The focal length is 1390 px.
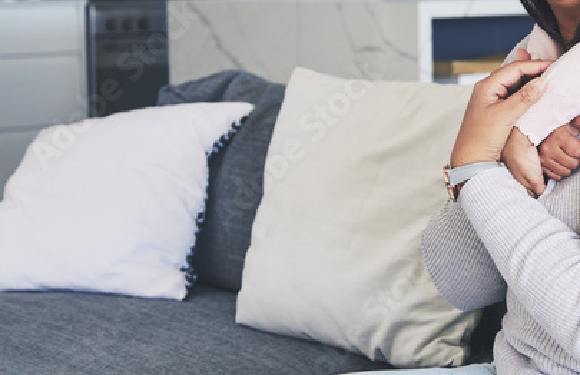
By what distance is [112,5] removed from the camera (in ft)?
19.6

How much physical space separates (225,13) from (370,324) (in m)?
2.36

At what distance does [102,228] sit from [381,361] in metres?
0.71

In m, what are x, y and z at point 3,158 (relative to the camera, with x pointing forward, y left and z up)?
(5.88, 1.17, 0.12)

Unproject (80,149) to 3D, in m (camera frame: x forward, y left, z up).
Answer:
(2.78, 0.41, 0.08)

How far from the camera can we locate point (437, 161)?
220 cm

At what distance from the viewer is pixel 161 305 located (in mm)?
2599

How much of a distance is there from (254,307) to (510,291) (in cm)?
95

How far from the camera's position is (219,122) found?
9.06 ft

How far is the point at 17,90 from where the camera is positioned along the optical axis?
582cm

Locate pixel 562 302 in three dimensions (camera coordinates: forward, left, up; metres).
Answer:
(1.33, -0.26, -0.11)

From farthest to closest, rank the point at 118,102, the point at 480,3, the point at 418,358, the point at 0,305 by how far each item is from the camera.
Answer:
1. the point at 118,102
2. the point at 480,3
3. the point at 0,305
4. the point at 418,358

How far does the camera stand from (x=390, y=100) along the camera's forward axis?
93.3 inches

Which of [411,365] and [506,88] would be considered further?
[411,365]

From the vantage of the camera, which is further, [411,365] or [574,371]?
[411,365]

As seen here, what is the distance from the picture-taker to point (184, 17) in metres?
4.58

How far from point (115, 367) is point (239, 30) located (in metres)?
2.26

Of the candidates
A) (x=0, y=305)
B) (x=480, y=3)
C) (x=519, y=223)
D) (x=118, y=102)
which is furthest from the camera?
(x=118, y=102)

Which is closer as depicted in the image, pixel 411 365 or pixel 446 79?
pixel 411 365

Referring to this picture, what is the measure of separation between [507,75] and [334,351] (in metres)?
0.85

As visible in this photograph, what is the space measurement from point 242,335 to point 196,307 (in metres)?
0.24

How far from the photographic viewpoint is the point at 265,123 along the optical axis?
2.72 metres

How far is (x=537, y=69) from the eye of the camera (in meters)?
1.53
